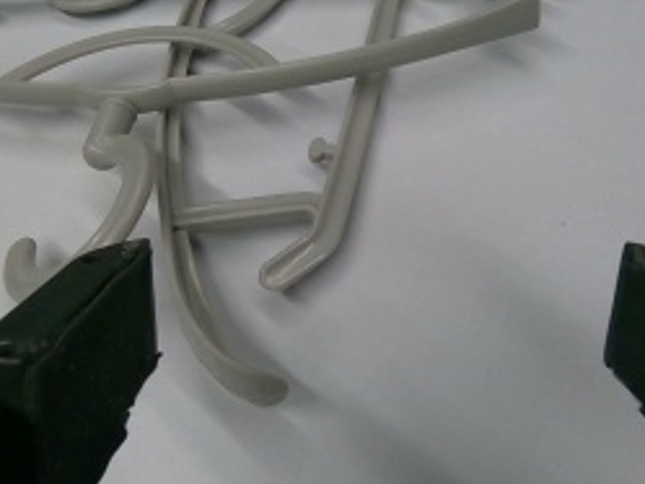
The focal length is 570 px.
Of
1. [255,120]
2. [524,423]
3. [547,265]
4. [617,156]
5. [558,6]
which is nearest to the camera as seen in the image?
[524,423]

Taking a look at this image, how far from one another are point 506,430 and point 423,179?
91 mm

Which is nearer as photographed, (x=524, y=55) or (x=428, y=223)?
(x=428, y=223)

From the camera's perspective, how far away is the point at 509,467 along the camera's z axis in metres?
0.150

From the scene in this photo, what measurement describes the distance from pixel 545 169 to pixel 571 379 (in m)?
0.079

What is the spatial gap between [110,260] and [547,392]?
12.8cm

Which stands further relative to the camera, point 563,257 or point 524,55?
point 524,55

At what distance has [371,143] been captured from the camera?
0.219m

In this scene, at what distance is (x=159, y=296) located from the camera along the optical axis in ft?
0.630

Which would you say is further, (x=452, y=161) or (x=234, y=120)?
(x=234, y=120)

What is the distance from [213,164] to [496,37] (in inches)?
5.20

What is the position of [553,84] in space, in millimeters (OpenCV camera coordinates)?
(94, -64, 226)

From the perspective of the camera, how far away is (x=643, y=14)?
244 millimetres

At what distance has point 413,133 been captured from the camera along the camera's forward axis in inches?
8.64

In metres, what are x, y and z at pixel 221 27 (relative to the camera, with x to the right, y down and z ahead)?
(-0.047, -0.101, 0.262)

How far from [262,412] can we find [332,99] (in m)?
0.131

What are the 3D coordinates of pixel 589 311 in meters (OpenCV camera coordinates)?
(0.081, 0.021, 0.172)

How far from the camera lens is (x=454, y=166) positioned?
0.683ft

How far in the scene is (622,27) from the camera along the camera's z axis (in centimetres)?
24.1

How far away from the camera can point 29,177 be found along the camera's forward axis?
0.230 m

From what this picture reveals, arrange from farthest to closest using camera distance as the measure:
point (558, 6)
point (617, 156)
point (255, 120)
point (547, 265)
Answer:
point (558, 6) > point (255, 120) > point (617, 156) > point (547, 265)

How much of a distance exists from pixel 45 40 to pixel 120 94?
0.278ft

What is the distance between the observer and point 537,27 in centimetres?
24.6
